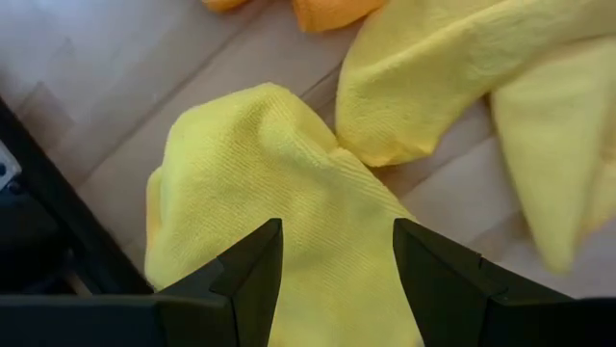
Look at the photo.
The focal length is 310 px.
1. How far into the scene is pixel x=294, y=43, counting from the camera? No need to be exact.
7 in
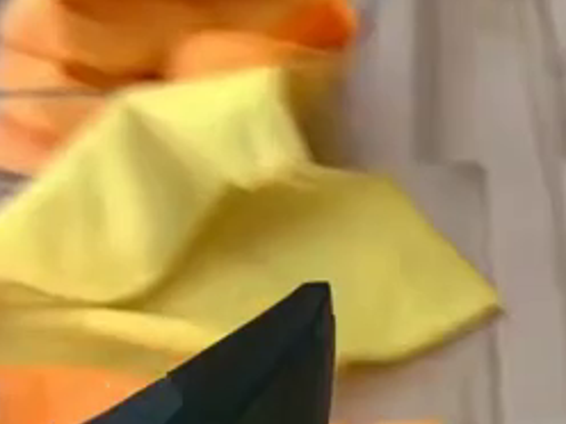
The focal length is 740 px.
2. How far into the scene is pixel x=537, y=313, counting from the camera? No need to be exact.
14 in
